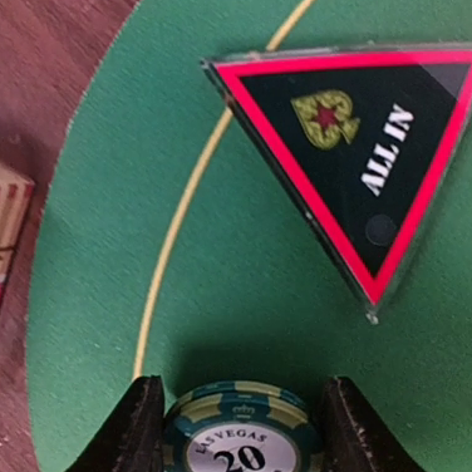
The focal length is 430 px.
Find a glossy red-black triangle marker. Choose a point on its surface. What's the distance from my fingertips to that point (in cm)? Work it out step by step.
Where the fingertips would meet: at (242, 402), depth: about 9.2 cm
Glossy red-black triangle marker: at (357, 127), depth: about 8.3 cm
Ahead = object depth - fingertip depth = 8.3 - 9.2 = -0.9 cm
Right of the fingertips: about 2.3 cm
Down from the fingertips: about -6.4 cm
Distance = sqrt(ahead^2 + right^2 + down^2) = sqrt((-0.9)^2 + 2.3^2 + (-6.4)^2) = 6.9 cm
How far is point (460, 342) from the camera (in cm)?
8.8
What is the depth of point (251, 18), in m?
0.097
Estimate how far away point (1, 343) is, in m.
0.110
